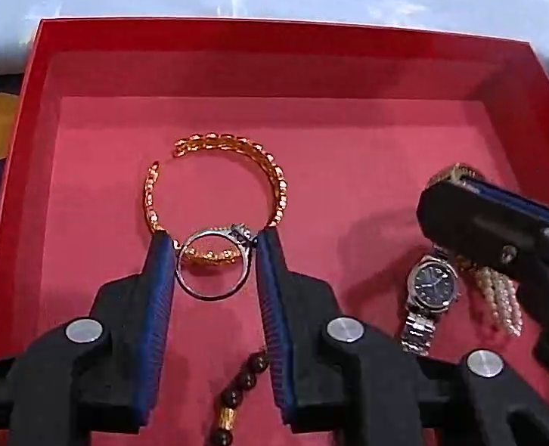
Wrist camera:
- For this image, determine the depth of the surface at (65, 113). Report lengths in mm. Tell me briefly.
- 188 millimetres, roughly.
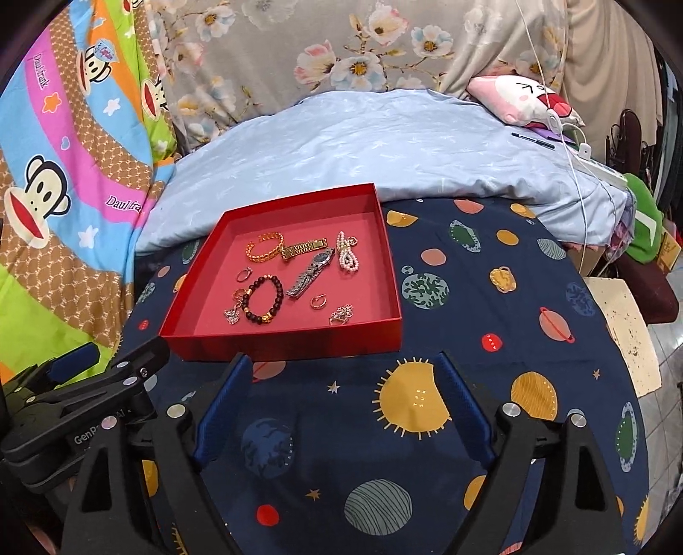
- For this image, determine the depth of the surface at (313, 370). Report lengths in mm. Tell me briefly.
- 229 millimetres, roughly.
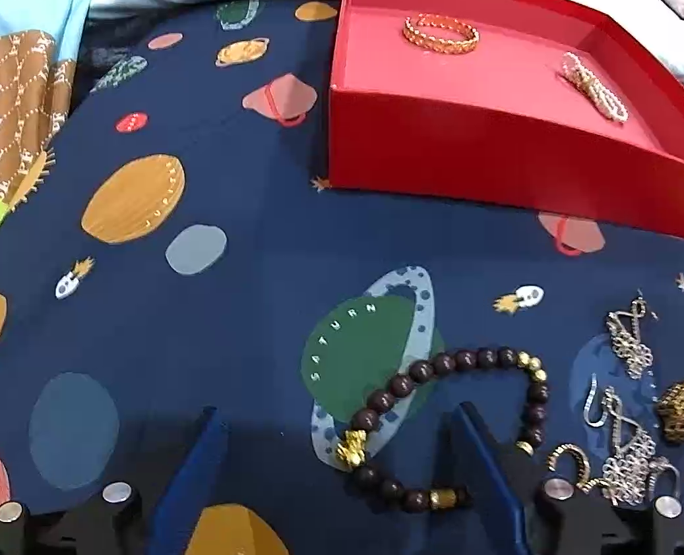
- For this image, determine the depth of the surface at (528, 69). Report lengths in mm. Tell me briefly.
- 251 millimetres, roughly.
